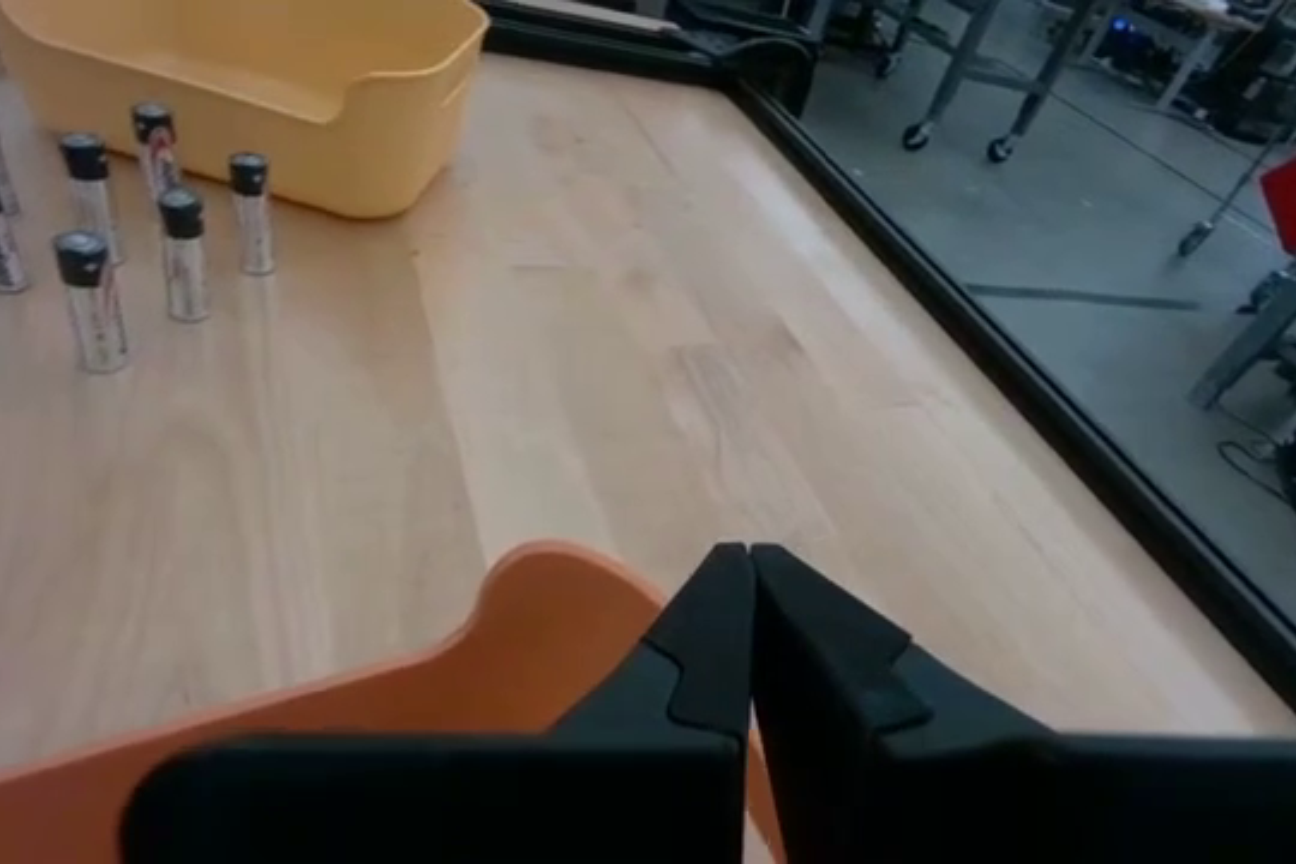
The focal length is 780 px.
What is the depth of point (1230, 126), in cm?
445.2
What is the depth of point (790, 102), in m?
0.708
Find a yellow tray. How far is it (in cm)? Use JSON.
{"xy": [322, 82], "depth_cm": 46.1}
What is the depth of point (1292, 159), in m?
2.875
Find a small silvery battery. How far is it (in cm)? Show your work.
Position in the image: (178, 202)
Endpoints: (180, 187), (187, 319)
Span in pixels = √((187 - 180)² + (319 - 187)²) = 132 px
Physical span ≈ 4.9 cm
Depth = focal length × physical span / span in pixels = 780 × 4.9 / 132 = 29.0 cm
